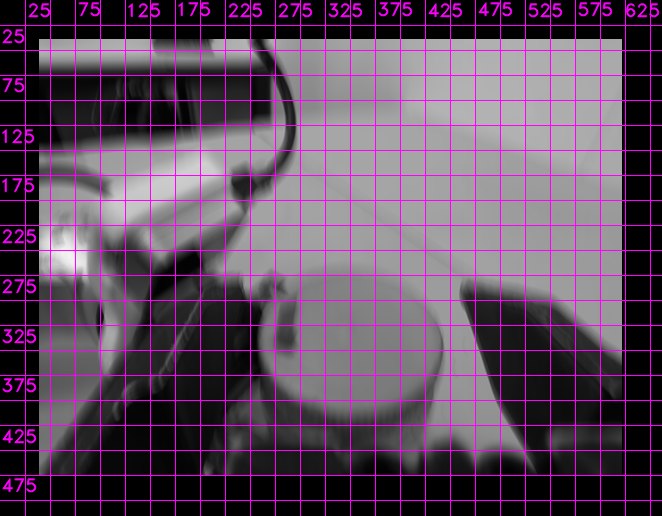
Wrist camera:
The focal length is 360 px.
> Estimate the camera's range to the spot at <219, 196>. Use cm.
12.6cm.
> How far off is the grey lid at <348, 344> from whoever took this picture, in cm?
8.8cm.
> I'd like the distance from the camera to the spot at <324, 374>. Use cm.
8.3cm.
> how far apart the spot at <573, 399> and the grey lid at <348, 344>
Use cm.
4.6cm.
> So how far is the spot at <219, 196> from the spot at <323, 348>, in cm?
6.9cm.
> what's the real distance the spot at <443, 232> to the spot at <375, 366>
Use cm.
33.3cm.
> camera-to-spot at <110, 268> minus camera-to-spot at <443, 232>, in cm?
-27.3cm.
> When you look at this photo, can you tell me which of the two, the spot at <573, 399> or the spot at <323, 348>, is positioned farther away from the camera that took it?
The spot at <323, 348>.
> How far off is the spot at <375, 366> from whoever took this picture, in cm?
8.7cm.
